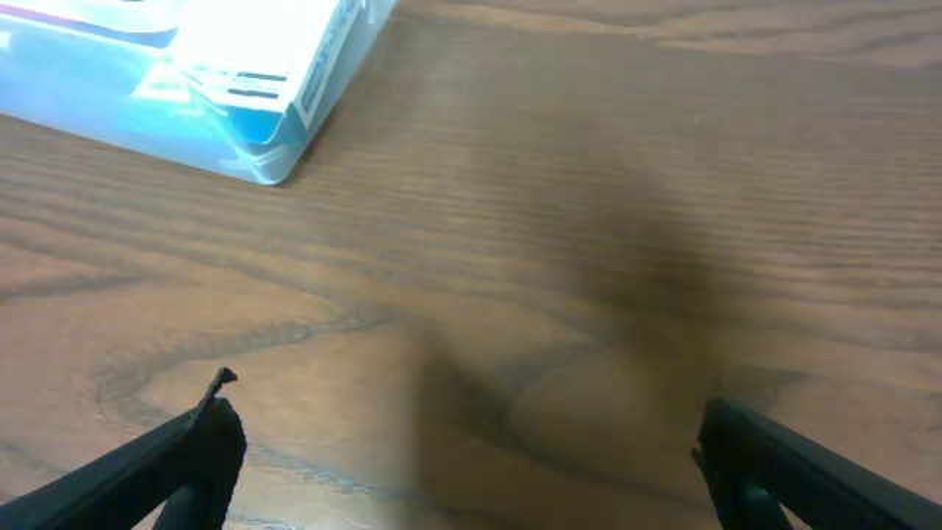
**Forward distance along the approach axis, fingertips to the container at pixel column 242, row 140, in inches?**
5.2 inches

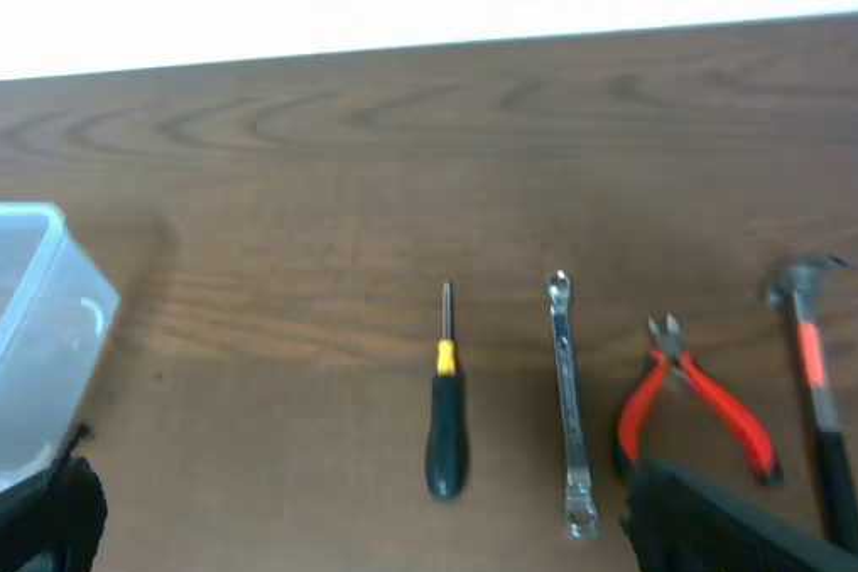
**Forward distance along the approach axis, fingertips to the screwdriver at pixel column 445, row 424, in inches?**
7.6 inches

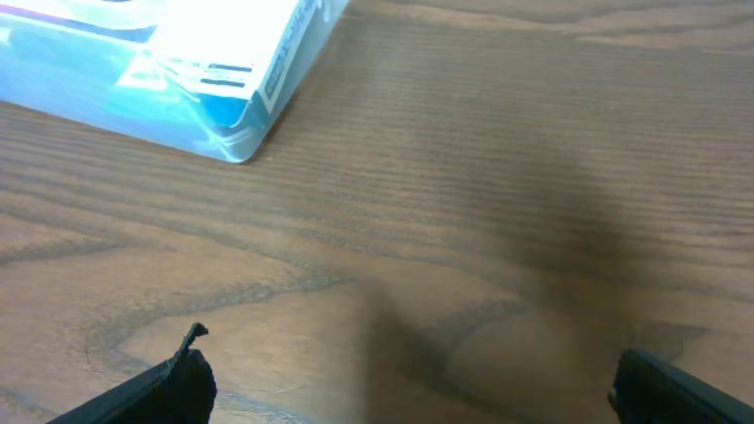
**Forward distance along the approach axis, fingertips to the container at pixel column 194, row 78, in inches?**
6.0 inches

